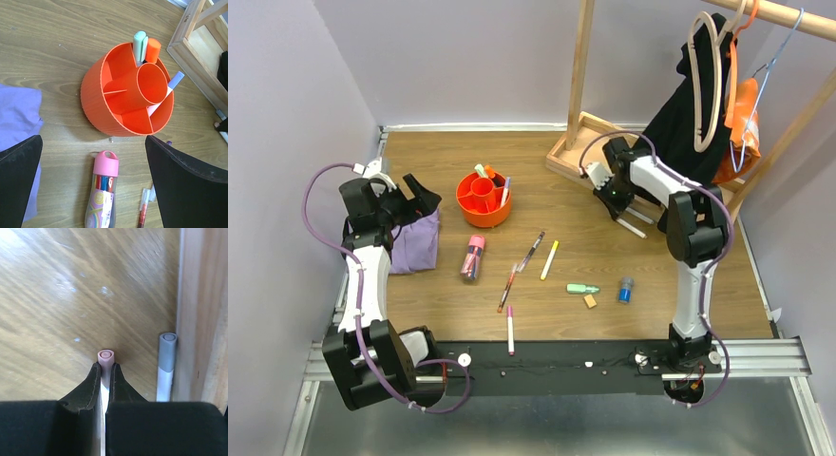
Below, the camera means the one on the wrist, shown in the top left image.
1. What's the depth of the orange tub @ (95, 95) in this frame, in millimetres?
268 millimetres
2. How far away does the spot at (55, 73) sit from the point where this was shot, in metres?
0.319 metres
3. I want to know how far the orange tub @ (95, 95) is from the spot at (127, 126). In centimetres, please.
10.1 centimetres
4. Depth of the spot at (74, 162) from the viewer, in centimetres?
31.3 centimetres
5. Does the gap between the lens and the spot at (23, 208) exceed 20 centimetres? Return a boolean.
false
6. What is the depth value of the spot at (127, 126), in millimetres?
340 millimetres
